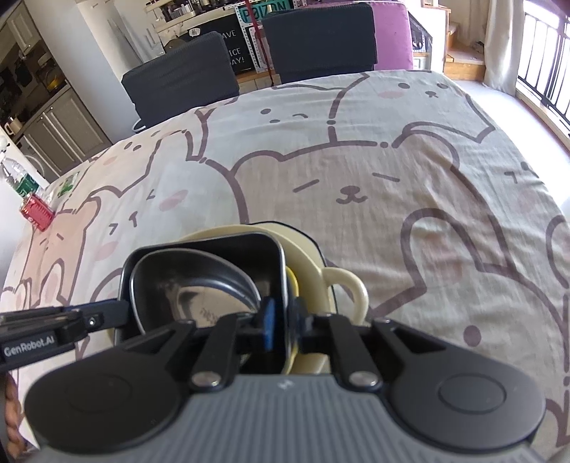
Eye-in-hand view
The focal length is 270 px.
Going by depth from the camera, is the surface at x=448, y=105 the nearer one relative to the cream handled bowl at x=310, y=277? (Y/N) N
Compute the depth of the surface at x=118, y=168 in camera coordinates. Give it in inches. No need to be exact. 19 inches or so.
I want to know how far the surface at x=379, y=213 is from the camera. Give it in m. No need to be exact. I'd estimate 0.28 meters.
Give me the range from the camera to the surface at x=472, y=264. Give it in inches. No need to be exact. That's 9 inches.
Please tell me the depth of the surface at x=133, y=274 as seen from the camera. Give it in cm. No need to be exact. Looks like 17 centimeters.
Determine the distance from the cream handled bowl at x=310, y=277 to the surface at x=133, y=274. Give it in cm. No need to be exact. It's about 13 centimeters.
